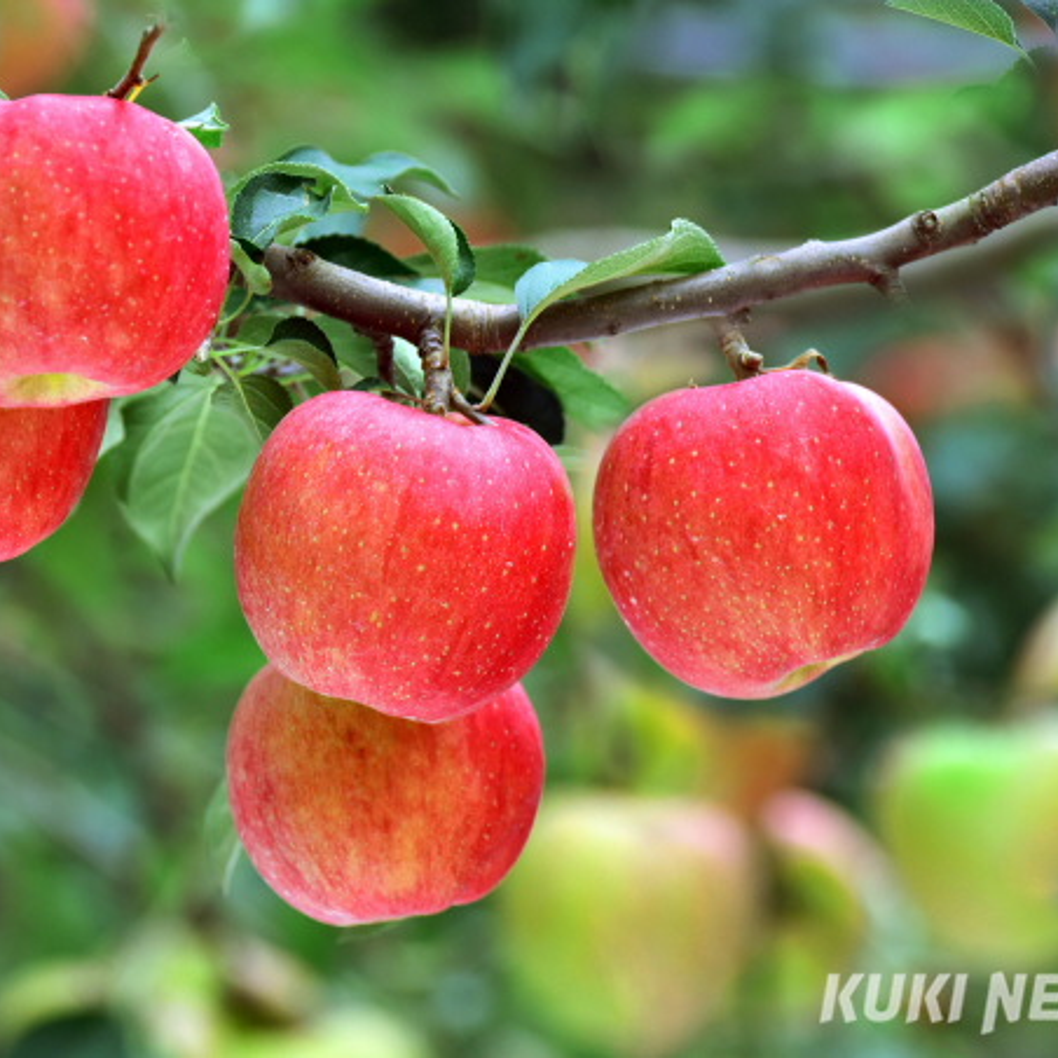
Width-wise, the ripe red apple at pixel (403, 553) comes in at 84mm.
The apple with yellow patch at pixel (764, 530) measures 87mm across.
